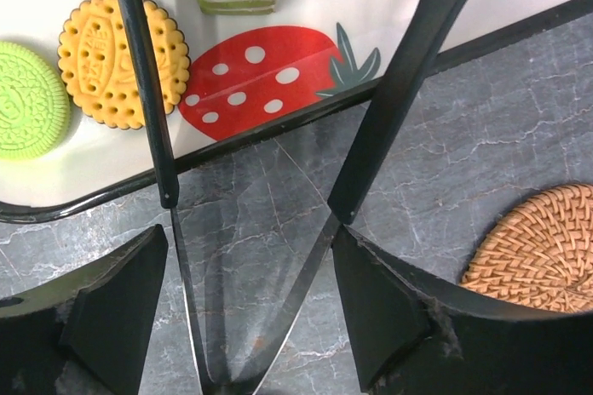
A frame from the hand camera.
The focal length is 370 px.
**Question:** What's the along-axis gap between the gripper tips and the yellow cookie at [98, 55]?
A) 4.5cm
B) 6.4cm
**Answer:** A

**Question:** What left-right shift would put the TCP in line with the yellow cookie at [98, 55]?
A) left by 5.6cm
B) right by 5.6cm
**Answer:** A

